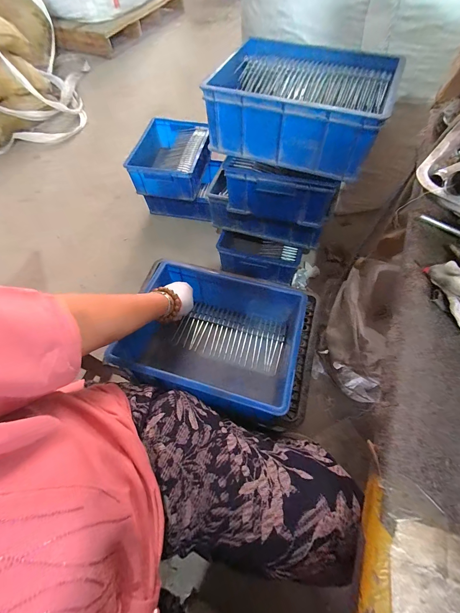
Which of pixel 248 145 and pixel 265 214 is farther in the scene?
pixel 265 214

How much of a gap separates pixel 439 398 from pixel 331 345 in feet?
1.70

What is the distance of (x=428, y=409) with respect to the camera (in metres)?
0.25

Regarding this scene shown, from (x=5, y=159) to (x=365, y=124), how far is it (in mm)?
1782

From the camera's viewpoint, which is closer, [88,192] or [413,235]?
[413,235]

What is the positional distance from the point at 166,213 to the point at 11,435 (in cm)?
111.3

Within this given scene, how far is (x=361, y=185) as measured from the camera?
101.7 centimetres

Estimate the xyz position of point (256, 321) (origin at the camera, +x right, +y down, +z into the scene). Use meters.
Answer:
(0.067, 0.037, 0.651)

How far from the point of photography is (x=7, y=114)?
140.3cm

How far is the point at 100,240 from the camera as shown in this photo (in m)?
1.15

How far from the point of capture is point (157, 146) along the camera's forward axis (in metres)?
1.14

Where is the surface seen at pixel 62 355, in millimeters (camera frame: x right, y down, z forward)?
(-167, 49, 260)

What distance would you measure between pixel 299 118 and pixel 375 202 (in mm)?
649

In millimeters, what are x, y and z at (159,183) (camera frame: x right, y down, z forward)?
(-272, -472, 1005)

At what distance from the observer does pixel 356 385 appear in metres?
0.79

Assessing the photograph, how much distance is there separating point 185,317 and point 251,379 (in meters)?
0.22

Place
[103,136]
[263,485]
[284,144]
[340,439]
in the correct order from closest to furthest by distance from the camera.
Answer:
1. [263,485]
2. [284,144]
3. [340,439]
4. [103,136]

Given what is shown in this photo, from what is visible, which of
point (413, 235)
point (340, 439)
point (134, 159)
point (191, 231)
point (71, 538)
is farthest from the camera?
point (191, 231)

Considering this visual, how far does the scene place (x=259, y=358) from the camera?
0.60m

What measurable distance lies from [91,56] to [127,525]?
2930 millimetres

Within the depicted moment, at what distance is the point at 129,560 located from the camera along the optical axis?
0.27 metres

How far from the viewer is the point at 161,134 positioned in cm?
111.8

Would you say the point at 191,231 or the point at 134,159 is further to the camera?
the point at 191,231
